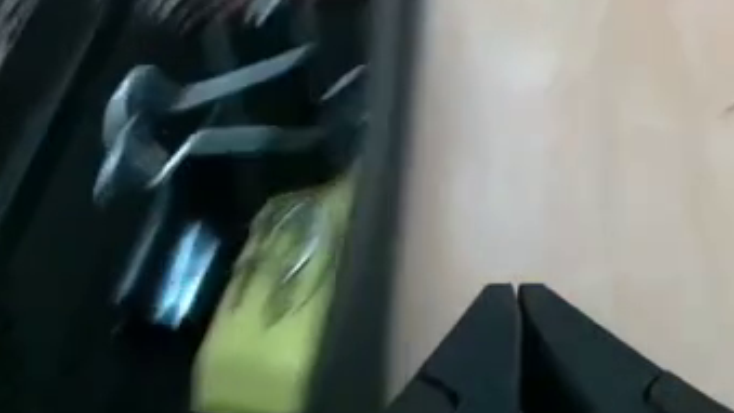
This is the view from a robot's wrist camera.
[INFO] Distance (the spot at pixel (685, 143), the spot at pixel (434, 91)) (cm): 5.6
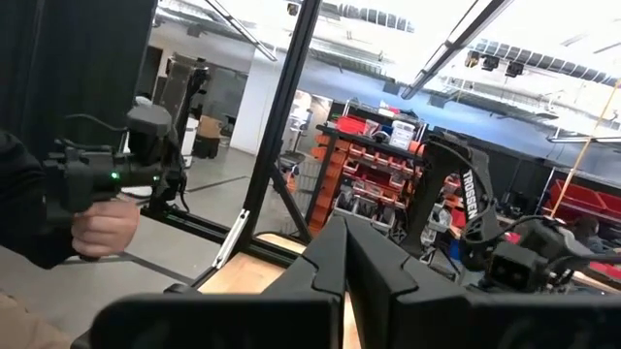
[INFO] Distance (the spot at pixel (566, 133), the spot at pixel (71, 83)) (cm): 550.9
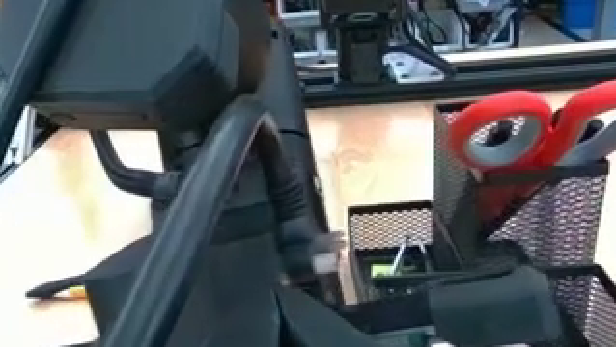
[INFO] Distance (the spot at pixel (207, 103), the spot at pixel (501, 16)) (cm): 218.2
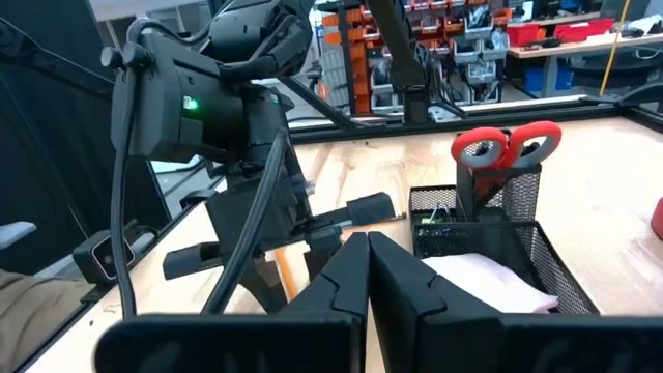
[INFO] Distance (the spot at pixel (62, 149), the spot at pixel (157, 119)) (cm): 200.4
